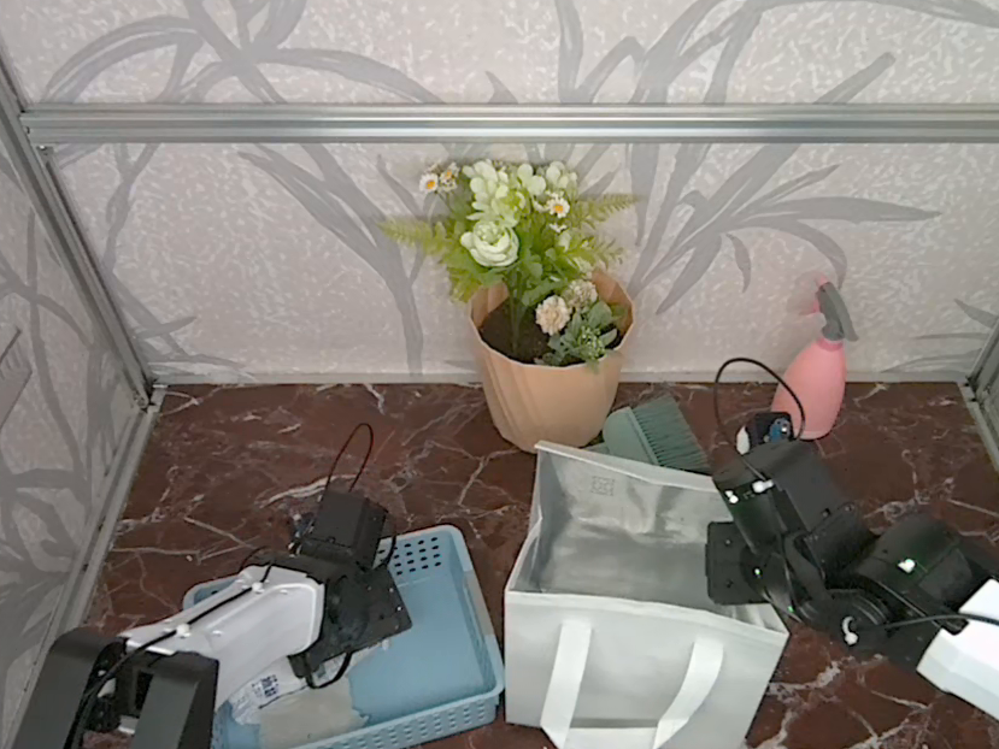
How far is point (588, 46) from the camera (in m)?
0.93
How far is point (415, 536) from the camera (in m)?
0.97
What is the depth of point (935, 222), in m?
1.10
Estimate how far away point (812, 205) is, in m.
1.07
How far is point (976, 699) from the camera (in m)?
0.50
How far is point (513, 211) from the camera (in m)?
0.93
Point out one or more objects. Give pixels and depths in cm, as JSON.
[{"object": "potted white flower plant", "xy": [548, 319], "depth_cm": 103.2}]
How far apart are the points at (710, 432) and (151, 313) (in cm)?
76.3
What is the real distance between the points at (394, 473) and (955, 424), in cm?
75.1
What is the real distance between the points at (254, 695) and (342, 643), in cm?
14.9
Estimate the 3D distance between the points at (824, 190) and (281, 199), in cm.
65.0
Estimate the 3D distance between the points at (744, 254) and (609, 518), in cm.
44.5
